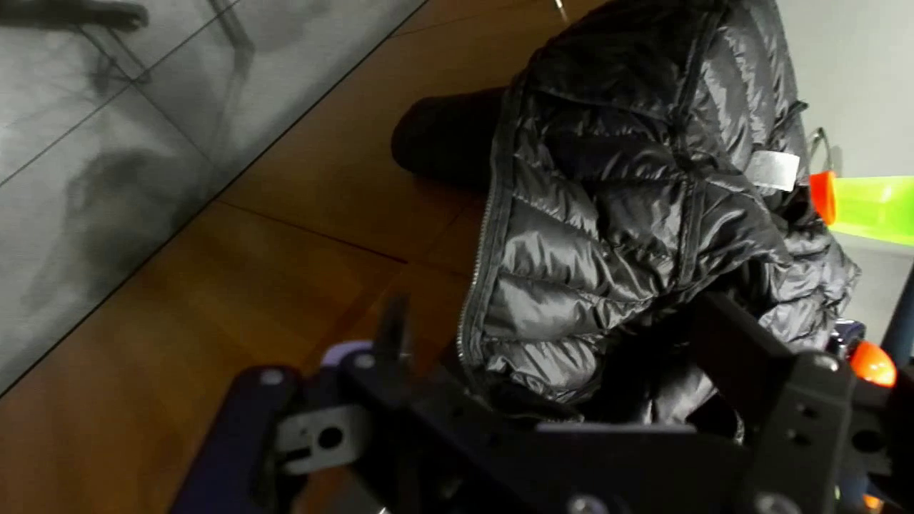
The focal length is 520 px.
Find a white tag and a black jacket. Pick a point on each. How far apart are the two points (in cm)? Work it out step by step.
White tag: at (772, 170), depth ~ 48.3 cm
Black jacket: at (572, 249), depth ~ 33.5 cm
Difference in the image plane ~ 23.0 cm
Depth difference = 48.3 - 33.5 = 14.8 cm
Total distance = sqrt(difference in the image plane**2 + depth difference**2) = sqrt(23.0**2 + 14.8**2) = 27.4 cm
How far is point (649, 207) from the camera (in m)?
0.34
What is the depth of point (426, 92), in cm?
80.4
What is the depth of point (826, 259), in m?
0.39
